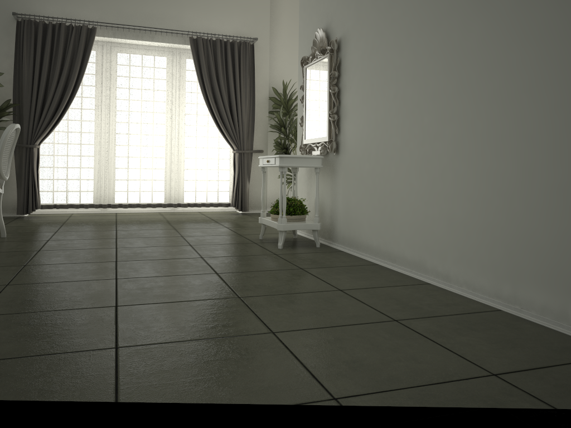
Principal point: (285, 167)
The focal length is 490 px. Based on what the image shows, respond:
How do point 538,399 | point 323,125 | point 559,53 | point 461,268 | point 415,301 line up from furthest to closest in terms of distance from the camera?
1. point 323,125
2. point 461,268
3. point 415,301
4. point 559,53
5. point 538,399

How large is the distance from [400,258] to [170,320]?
174 cm

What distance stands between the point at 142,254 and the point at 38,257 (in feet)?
2.44

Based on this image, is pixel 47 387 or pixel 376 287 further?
pixel 376 287

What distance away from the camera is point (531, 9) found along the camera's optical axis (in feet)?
7.62

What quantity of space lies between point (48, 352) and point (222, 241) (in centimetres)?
279

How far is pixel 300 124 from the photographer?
5.00 m

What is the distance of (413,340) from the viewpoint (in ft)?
6.47

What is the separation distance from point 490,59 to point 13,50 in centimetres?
624

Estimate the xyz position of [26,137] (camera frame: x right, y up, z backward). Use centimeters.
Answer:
(-336, 39, -639)

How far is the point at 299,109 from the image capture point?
17.3ft

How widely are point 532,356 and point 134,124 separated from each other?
6.19 metres

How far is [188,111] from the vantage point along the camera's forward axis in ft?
23.7

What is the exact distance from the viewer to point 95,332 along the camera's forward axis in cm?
202

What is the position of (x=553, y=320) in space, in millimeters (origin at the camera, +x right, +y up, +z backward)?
(1188, -676, -2179)

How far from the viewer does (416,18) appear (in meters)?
3.22

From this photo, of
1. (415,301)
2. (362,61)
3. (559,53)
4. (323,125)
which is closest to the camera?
(559,53)

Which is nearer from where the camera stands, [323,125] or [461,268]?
[461,268]

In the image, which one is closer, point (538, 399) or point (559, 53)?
point (538, 399)

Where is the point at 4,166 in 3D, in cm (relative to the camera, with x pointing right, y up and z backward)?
(-255, 1, -448)

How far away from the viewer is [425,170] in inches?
122

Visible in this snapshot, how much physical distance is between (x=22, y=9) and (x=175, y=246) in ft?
14.7

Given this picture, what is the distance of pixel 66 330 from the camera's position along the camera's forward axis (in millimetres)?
2030
